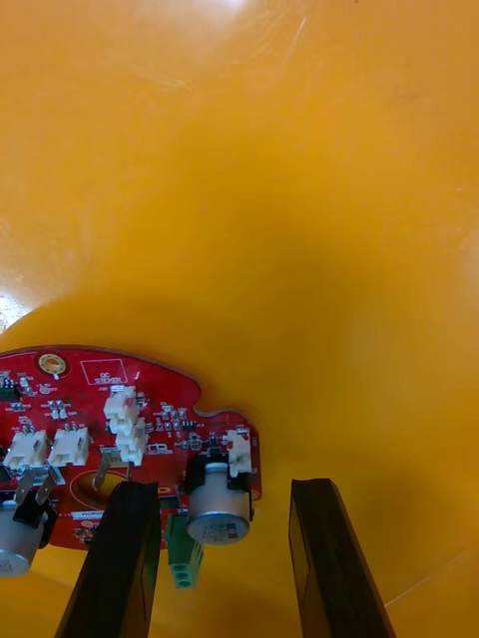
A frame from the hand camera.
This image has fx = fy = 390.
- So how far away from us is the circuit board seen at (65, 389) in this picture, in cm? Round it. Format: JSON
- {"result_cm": 9}
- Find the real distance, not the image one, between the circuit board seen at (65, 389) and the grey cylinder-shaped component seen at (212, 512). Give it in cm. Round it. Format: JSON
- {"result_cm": 5}
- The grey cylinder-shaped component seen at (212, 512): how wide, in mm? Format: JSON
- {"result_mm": 15}
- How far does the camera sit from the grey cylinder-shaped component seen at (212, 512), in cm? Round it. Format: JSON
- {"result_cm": 9}
